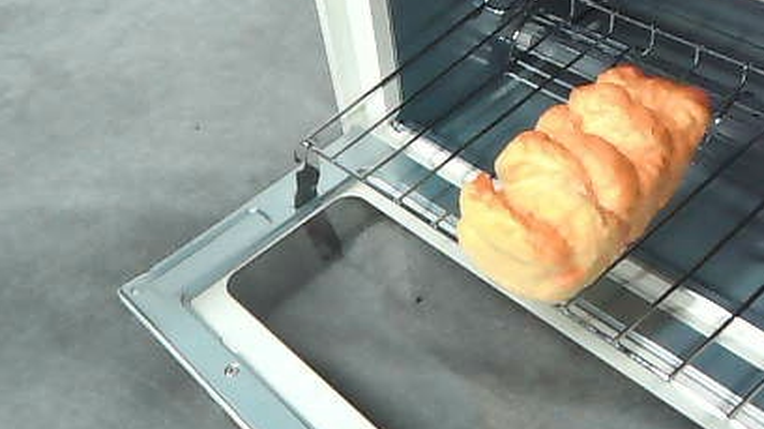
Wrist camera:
For the loaf, the width is 59 mm.
The overall length of the loaf works out to 103 mm.
In camera coordinates, the loaf has a depth of 303 mm.
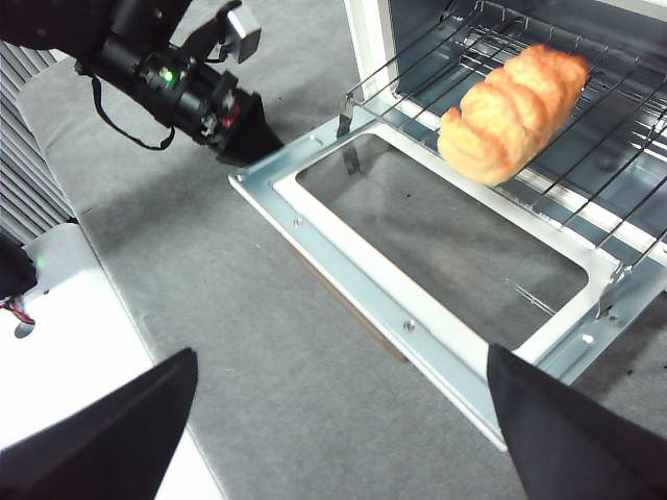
For the golden-orange bread, the width is 57 mm.
The overall length of the golden-orange bread works out to 106 mm.
In camera coordinates, the golden-orange bread has a depth of 290 mm.
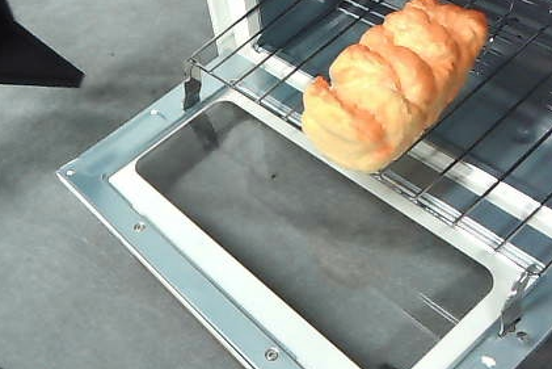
In camera coordinates, the oven has a depth of 363 mm.
